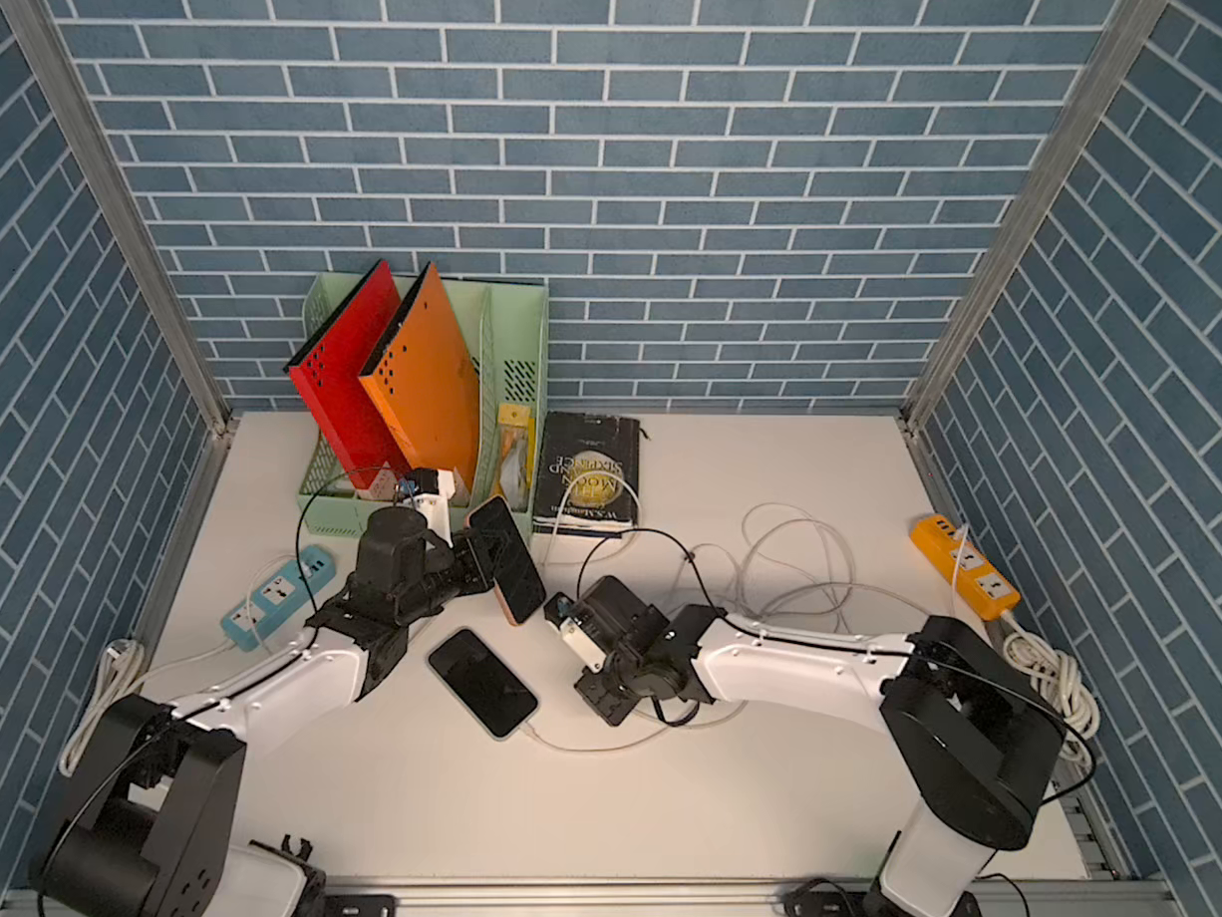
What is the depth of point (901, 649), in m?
0.51
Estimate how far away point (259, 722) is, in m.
0.50
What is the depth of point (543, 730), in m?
0.89
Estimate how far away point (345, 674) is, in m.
0.62
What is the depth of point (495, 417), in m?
1.19
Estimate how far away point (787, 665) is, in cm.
56.5
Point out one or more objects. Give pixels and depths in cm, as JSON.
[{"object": "phone with blue case", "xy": [498, 699], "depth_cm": 91.1}, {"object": "yellow item in organizer", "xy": [516, 427], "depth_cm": 118.8}, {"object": "orange power strip", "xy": [940, 540], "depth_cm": 104.4}, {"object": "red folder", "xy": [326, 373], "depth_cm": 88.7}, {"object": "orange folder", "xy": [414, 372], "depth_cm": 88.6}, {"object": "green plastic file organizer", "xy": [327, 491], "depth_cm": 111.4}]
